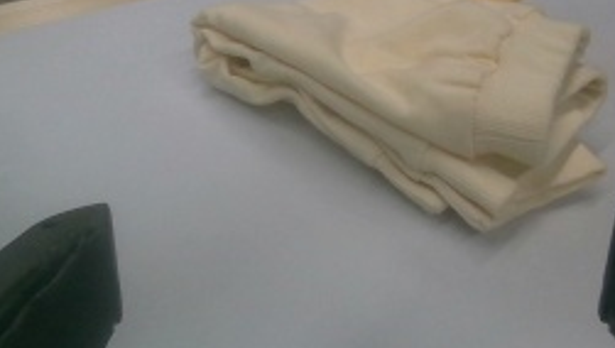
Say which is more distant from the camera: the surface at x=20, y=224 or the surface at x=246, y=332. The surface at x=20, y=224
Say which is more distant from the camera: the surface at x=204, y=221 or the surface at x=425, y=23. The surface at x=425, y=23
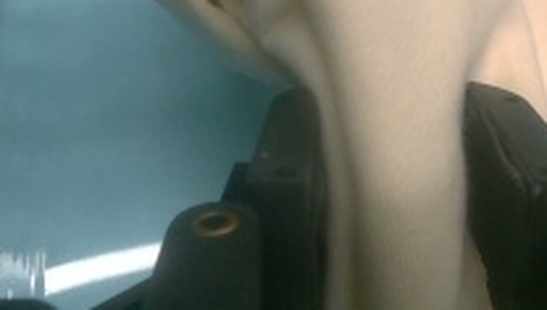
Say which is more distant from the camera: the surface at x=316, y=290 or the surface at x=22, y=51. The surface at x=22, y=51
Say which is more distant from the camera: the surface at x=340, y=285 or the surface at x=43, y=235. The surface at x=43, y=235
